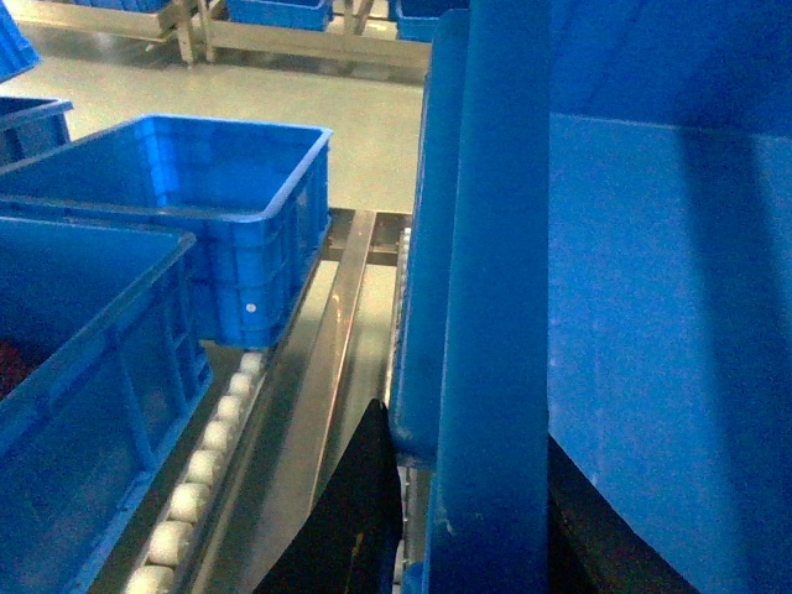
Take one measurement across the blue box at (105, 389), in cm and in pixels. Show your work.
Real span ≈ 27.5 cm
Edge pixels: (105, 227), (105, 557)
Span in pixels = 557 - 227 = 330 px
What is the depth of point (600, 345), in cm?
23.6
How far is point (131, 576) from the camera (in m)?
0.363
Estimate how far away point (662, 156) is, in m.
0.270
